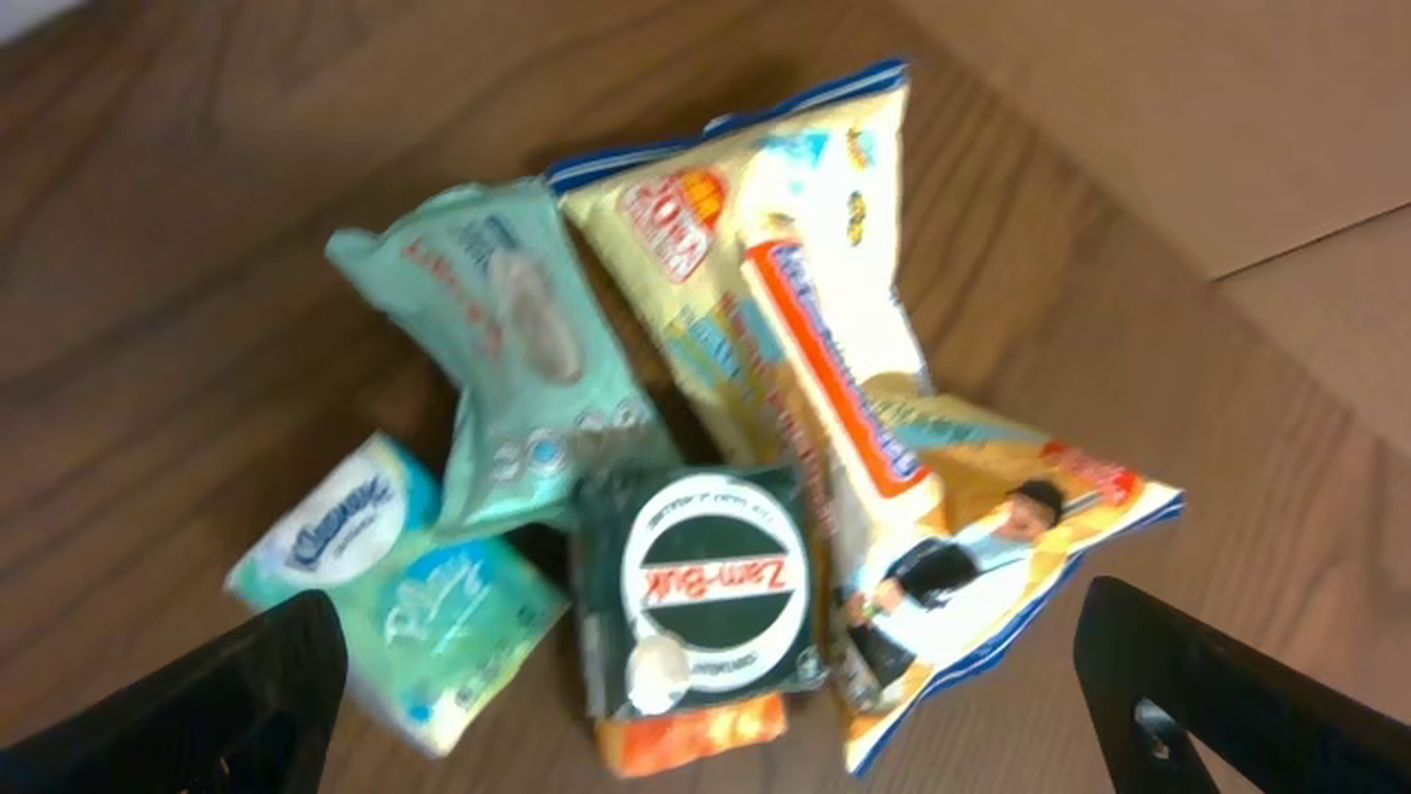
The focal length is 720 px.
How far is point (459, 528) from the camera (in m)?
0.198
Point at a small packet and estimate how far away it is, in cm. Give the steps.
Position in the image: (448, 607)
Opposite edges: (300, 506), (505, 680)
Apparent size = √((505 − 300)² + (680 − 506)²) = 269 px
True size ≈ 7.2 cm
Depth = focal length × true size / apparent size = 720 × 7.2 / 269 = 19.3 cm
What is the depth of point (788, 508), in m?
0.208
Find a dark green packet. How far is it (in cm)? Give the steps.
Position in the image: (693, 576)
Opposite edges: (575, 600), (812, 573)
Apparent size = √((812 − 575)² + (600 − 573)²) = 239 px
True size ≈ 6.6 cm
Depth = focal length × true size / apparent size = 720 × 6.6 / 239 = 19.9 cm
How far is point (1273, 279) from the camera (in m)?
0.340
